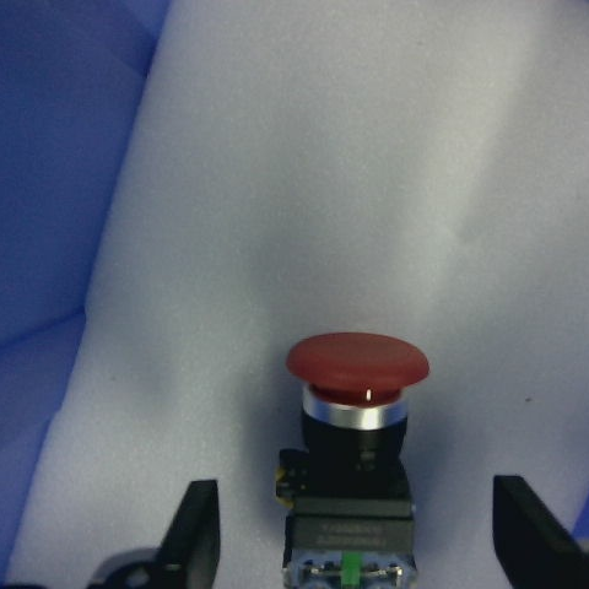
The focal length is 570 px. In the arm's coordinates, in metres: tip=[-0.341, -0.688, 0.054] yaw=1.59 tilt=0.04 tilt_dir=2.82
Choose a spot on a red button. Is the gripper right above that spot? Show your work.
Red button: pixel (358, 363)
Going straight down, the gripper lands at: (353, 500)
Error right in the picture ≈ 0.003 m
Error up in the picture ≈ 0.038 m
Picture right, in the arm's axes = (cos(yaw), sin(yaw)) = (cos(1.59), sin(1.59)) = (-0.019, 1.000)
Picture up, in the arm's axes = (-sin(yaw), cos(yaw)) = (-1.000, -0.019)
Move = error right × picture right + error up × picture up = 0.003 × (-0.019, 1.000) + 0.038 × (-1.000, -0.019) = (-0.038, 0.002) m
New position = tip + move = (-0.341, -0.688) + (-0.038, 0.002) = (-0.379, -0.686) m
Distance to move = √((-0.038)² + 0.002²) = 0.038 m
Lined up (within 0.02 m)? 0.038 ≥ 0.02, so no
